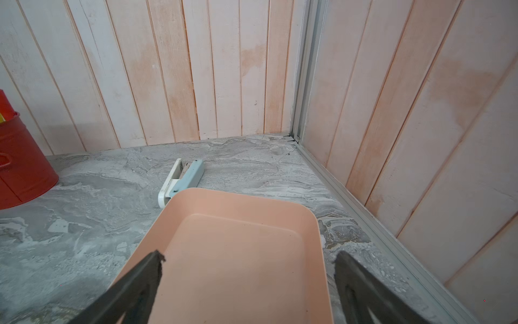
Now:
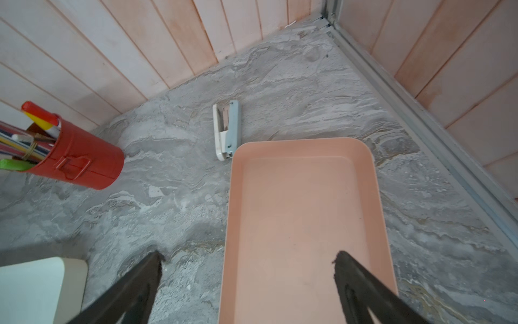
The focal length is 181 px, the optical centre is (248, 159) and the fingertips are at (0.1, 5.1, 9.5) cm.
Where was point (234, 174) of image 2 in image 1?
[161, 215]
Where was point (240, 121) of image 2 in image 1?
[198, 178]
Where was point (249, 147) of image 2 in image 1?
[193, 192]
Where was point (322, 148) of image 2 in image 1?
[270, 212]
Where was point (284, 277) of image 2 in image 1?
out of view
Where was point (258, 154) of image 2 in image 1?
[201, 203]
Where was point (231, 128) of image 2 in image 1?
[185, 178]
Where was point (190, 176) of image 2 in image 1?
[115, 218]
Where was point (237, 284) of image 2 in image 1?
out of view
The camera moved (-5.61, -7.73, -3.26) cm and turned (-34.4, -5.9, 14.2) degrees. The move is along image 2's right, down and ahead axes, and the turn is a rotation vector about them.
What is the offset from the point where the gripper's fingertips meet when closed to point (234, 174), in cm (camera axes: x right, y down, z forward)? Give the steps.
In image 1: (161, 215)
Lens distortion: small
Corrected for the turn = (161, 215) rotated by (34.4, 5.9, -14.2) degrees = (187, 121)
Disparity in y = 121 - 174 = -53 px
Pixels from centre = 121 - 159 = -38 px
Depth = (focal length * move down - pixels from centre * move ahead) / disparity = (181 * (-7.73) - (-38) * (-3.26)) / (-53) = (-1399.13 - 123.88) / (-53) = -1523.01 / (-53) = 28.7 cm
Right of the camera ~ -2.3 cm
Down from the camera ~ 2.1 cm
Offset = (right, down, depth) - fingertips = (-2.3, 2.1, 28.7) - (0.1, 5.1, 9.5) = (-2.4, -3.0, 19.2) cm
Between the fingers? no
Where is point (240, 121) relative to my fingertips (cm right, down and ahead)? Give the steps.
In image 1: (198, 178)
Lens distortion: small, but non-square pixels can throw off triangulation
Depth ~ 33.3 cm
Right of the camera ~ -1.5 cm
Down from the camera ~ -6.5 cm
Offset = (right, down, depth) - fingertips = (-1.5, -6.5, 33.3) - (0.1, 5.1, 9.5) = (-1.6, -11.6, 23.8) cm
Between the fingers? no
